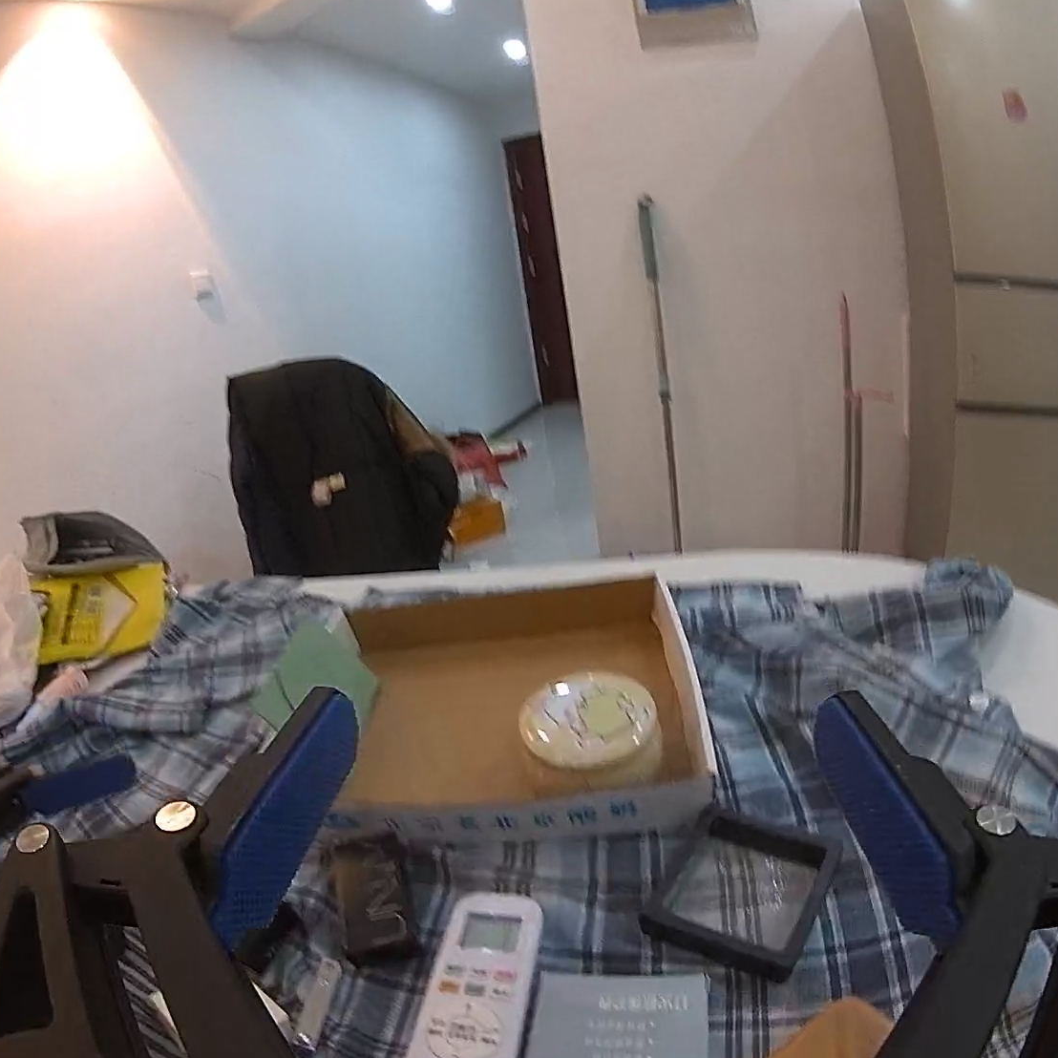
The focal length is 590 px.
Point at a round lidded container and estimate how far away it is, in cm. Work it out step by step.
Position in the image: (591, 728)
Opposite edges: (522, 739), (657, 722)
Size in pixels = √((657 - 522)² + (739 - 722)²) = 136 px
Physical size ≈ 6.5 cm
Depth = focal length · physical size / size in pixels = 590 · 6.5 / 136 = 28.2 cm
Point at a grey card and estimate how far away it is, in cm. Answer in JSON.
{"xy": [618, 1028], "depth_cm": 15.2}
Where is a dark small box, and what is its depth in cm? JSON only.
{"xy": [379, 895], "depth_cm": 21.8}
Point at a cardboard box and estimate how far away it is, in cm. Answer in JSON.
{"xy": [687, 687], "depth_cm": 30.8}
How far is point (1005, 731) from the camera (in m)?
0.227
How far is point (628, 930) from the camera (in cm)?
20.9
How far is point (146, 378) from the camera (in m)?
1.477
